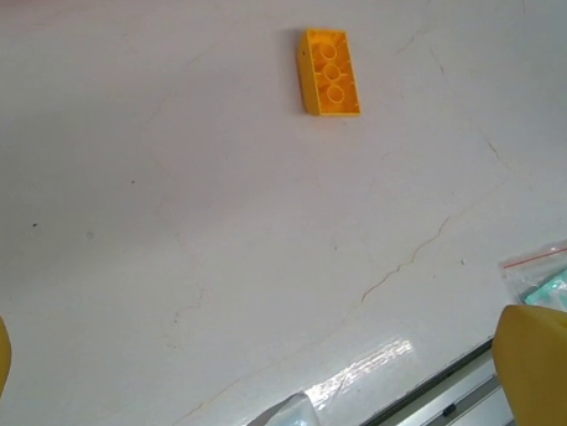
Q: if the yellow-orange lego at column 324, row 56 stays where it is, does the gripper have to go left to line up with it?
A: No.
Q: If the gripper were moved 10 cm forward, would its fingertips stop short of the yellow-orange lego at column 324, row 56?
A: Yes.
